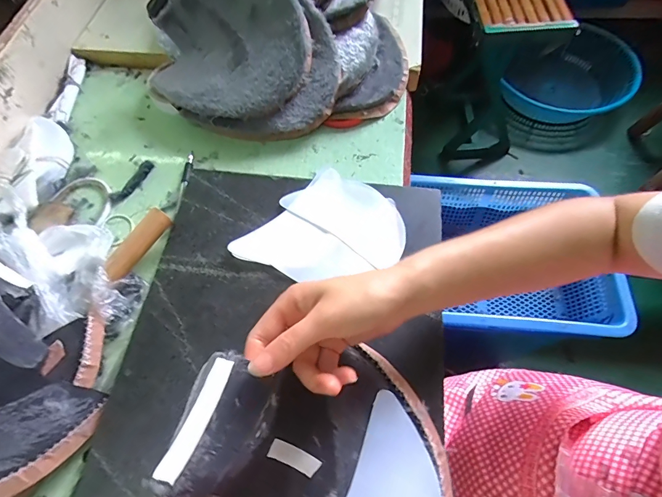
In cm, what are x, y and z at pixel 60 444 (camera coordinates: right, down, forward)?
(-22.9, 16.6, 31.6)

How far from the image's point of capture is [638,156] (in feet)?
4.587

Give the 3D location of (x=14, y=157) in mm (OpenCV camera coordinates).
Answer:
(-385, -111, 454)

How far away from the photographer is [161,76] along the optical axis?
49.8 centimetres

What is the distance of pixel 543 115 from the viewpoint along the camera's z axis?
1435 millimetres

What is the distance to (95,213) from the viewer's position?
456 millimetres

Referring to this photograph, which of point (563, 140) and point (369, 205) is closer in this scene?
point (369, 205)

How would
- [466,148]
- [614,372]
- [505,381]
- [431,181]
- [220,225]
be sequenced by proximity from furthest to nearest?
1. [466,148]
2. [614,372]
3. [431,181]
4. [505,381]
5. [220,225]

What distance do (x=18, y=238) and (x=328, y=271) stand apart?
0.320 meters

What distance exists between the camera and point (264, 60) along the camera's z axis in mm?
460

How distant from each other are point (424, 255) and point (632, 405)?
31.4 cm

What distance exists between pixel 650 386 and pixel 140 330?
4.383 ft

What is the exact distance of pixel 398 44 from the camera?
527 mm

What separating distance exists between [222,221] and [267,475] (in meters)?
0.256

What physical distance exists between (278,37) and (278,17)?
22 millimetres

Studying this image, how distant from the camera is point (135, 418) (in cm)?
32.8

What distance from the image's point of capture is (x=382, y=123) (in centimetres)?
50.9

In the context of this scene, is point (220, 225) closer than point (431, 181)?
Yes

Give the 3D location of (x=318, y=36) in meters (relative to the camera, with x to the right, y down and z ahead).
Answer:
(-0.016, -0.269, 0.473)

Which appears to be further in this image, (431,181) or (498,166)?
(498,166)

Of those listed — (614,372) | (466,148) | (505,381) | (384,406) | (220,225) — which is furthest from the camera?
(466,148)

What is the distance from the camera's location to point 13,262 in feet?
1.217

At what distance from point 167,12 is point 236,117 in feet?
0.543
